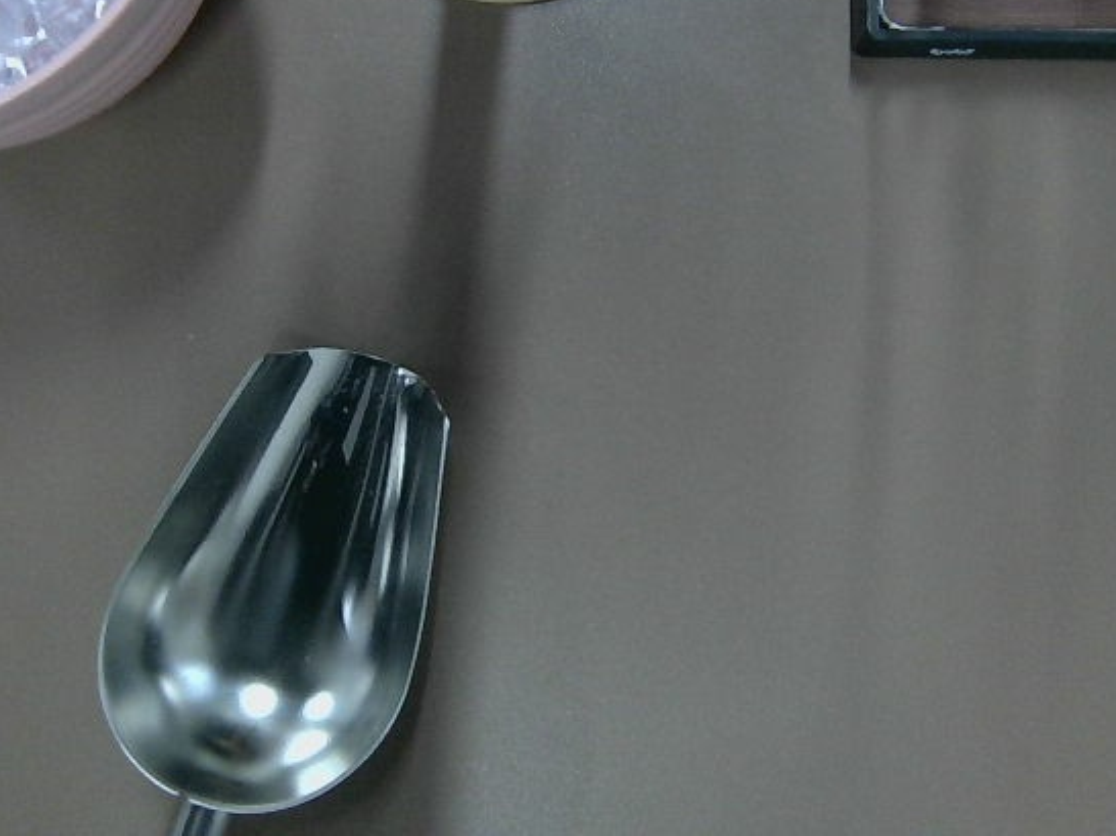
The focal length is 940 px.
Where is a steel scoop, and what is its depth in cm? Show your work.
Location: (260, 636)
Endpoints: (136, 559), (420, 635)
Size in the image = sqrt((420 - 136)**2 + (635 - 559)**2) = 294 px
Physical size ~ 9.5 cm
Depth = focal length * physical size / size in the image = 940 * 9.5 / 294 = 30.4 cm
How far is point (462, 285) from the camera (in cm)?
34.5
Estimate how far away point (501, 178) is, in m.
0.35
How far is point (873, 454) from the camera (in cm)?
34.1
